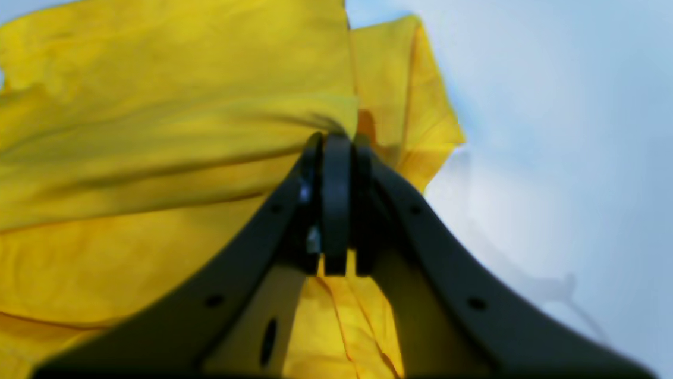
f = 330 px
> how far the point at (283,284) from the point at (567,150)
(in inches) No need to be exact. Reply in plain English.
The distance of the point at (283,284) from the point at (567,150) is about 7 in.
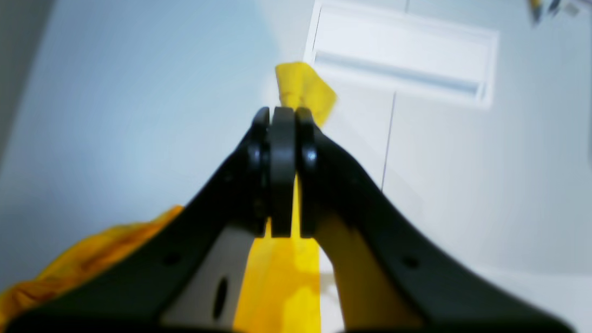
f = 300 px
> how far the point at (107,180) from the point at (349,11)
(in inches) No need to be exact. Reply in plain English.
The distance of the point at (107,180) from the point at (349,11) is about 14 in.
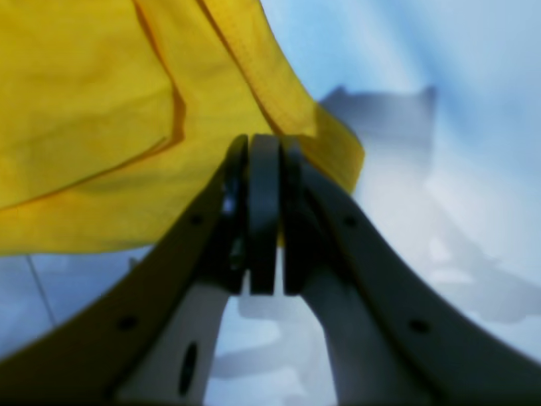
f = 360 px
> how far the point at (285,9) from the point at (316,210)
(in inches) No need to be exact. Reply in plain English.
The distance of the point at (285,9) from the point at (316,210) is about 4 in.
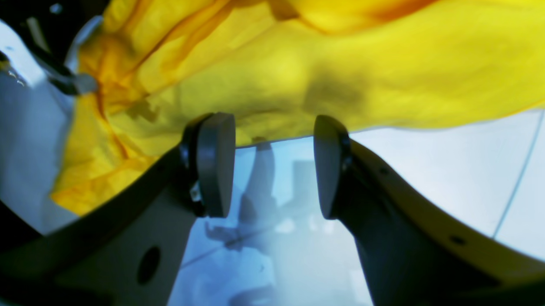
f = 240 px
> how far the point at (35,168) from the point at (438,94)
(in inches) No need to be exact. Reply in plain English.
The distance of the point at (35,168) from the point at (438,94) is about 16 in.
